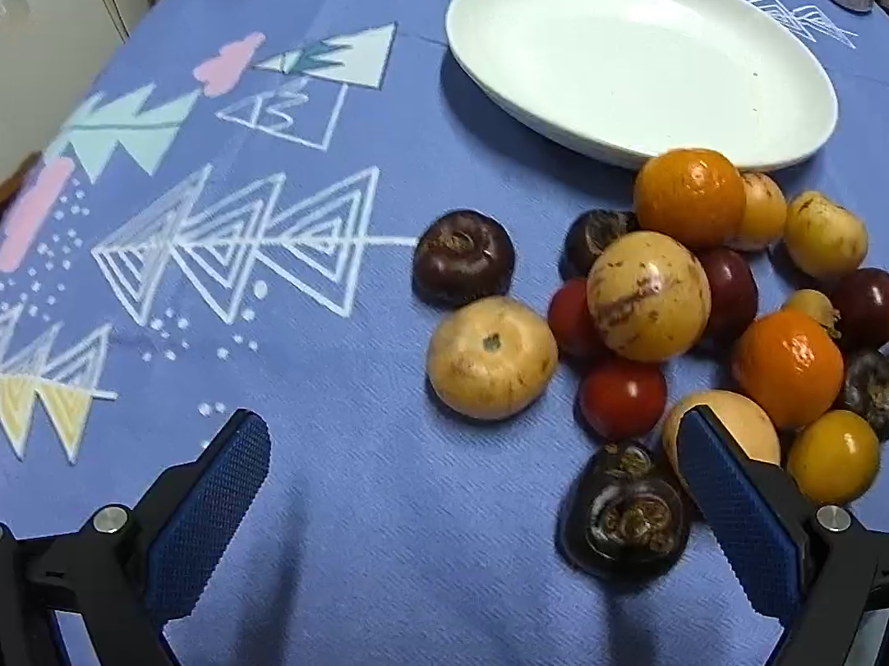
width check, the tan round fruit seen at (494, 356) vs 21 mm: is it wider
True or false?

True.

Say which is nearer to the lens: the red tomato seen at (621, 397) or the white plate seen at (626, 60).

red tomato

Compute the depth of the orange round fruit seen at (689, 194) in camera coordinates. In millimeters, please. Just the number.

174

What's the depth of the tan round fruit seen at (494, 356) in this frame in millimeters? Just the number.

166

